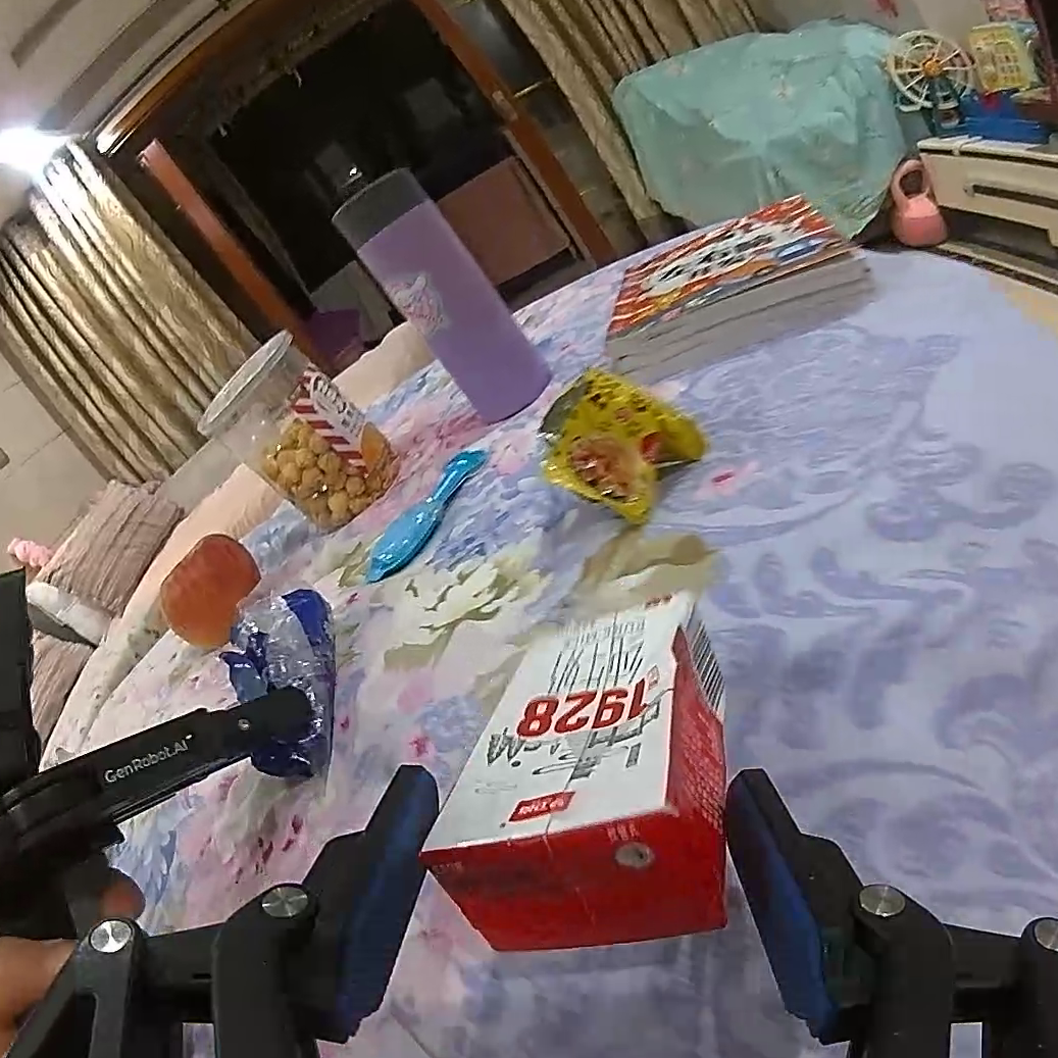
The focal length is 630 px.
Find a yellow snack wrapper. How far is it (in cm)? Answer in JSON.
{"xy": [612, 439], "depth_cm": 24.3}
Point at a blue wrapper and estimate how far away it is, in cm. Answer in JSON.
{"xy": [284, 637], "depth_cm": 25.7}
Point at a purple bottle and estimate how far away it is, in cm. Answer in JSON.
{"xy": [397, 232], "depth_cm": 33.7}
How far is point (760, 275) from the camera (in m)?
0.30
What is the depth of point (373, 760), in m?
0.23
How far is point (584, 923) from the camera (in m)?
0.10
